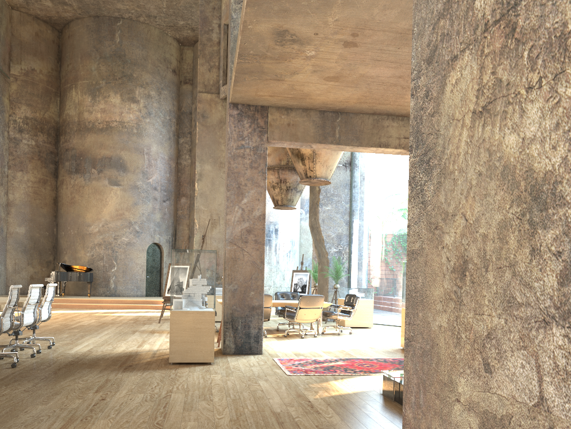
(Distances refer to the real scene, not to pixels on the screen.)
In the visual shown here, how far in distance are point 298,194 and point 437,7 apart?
641 inches

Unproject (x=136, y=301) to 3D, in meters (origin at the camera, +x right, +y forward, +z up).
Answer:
(-5.44, 18.14, -3.16)

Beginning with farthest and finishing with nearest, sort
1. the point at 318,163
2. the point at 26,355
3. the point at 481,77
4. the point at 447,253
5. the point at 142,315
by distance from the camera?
the point at 142,315 → the point at 318,163 → the point at 26,355 → the point at 447,253 → the point at 481,77

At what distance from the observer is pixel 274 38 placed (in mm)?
5937

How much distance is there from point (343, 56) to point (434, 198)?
5.53 meters

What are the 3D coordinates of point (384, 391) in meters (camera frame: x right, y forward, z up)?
(1.01, 4.96, -1.80)

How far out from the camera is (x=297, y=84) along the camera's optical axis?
284 inches

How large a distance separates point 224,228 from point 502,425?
736cm

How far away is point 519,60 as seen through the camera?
88cm

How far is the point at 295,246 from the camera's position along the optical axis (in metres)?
22.8

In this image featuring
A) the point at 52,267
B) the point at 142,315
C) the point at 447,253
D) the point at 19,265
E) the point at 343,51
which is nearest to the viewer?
the point at 447,253

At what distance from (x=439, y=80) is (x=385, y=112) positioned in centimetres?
733

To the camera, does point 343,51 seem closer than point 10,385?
No

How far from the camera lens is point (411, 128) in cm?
131

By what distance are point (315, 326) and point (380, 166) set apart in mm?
8213

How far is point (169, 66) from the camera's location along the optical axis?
2272 cm

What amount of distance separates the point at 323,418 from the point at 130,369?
3055 millimetres

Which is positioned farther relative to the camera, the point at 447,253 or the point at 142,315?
the point at 142,315

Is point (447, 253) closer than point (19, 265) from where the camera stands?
Yes

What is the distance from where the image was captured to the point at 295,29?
5733 millimetres

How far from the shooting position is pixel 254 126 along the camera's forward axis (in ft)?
26.4

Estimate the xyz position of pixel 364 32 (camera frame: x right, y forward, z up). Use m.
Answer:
(0.85, 5.76, 1.94)

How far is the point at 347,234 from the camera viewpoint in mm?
14770
